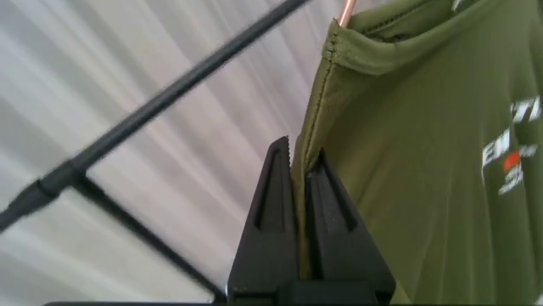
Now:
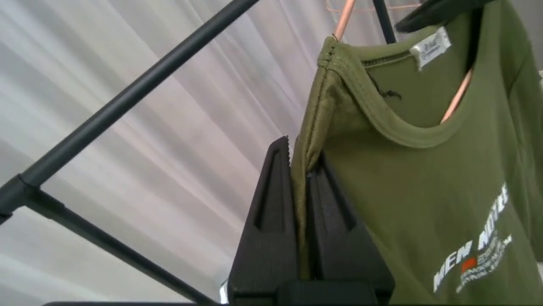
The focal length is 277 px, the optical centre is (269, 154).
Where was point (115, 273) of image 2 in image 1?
[126, 260]
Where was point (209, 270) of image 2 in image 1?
[216, 265]
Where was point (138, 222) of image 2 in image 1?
[152, 213]
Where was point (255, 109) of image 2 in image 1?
[274, 113]
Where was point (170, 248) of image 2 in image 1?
[180, 241]
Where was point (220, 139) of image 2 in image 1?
[237, 140]
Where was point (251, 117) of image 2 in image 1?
[269, 121]
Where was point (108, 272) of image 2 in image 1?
[119, 259]
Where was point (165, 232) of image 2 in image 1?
[176, 225]
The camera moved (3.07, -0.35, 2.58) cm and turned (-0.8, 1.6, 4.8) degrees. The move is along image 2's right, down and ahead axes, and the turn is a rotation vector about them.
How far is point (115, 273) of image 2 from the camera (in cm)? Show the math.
Match in image 1: (126, 260)
Lens distortion: small
Corrected for the turn = (126, 260) rotated by (0.8, -1.6, -4.8) degrees = (126, 269)
Disparity in x = 126 - 115 = 11 px
Pixels from centre = 126 - 269 = -143 px
Depth = (focal length * move right - pixels from centre * move ahead) / disparity = (277 * 3.07 - (-143) * 2.58) / 11 = (850.39 - (-368.94)) / 11 = 1219.33 / 11 = 110.8 cm
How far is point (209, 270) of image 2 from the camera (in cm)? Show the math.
Match in image 1: (216, 265)
Lens distortion: small
Corrected for the turn = (216, 265) rotated by (0.8, -1.6, -4.8) degrees = (218, 265)
Disparity in x = 218 - 209 = 9 px, too small to triangulate
Depth ~ 139.6 cm
